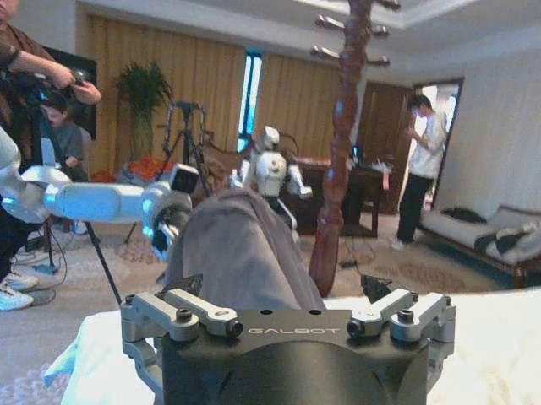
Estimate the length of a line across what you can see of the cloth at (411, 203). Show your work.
True size ≈ 77.8 cm
Edge pixels: (399, 240), (421, 177)
Size in pixels = √((421 − 399)² + (240 − 177)²) = 67 px
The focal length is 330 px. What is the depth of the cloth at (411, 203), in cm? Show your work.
Depth = focal length × true size / size in pixels = 330 × 77.8 / 67 = 383.2 cm
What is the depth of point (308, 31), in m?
4.564
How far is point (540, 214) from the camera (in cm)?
322.0
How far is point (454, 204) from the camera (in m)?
4.212
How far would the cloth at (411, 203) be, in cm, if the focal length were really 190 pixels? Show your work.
Depth = focal length × true size / size in pixels = 190 × 77.8 / 67 = 220.6 cm
